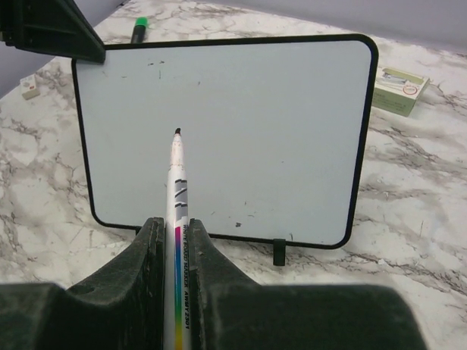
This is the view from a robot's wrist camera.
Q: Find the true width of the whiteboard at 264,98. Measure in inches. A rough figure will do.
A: 8
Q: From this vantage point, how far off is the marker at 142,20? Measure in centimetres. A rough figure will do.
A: 72
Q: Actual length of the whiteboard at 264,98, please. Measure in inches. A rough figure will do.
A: 11
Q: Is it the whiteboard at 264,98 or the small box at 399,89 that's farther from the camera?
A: small box
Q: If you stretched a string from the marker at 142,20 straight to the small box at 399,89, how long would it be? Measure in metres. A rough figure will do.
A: 0.53
